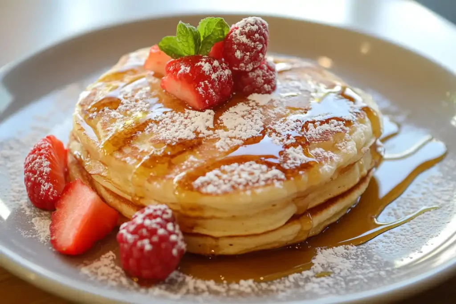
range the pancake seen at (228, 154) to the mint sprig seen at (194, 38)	2 inches.
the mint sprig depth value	10 inches.
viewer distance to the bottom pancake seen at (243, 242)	9 inches.
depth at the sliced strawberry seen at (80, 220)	9 inches.
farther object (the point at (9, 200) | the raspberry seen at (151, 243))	The point at (9, 200).
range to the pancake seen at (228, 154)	9 inches.
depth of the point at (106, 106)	10 inches.
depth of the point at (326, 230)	10 inches.
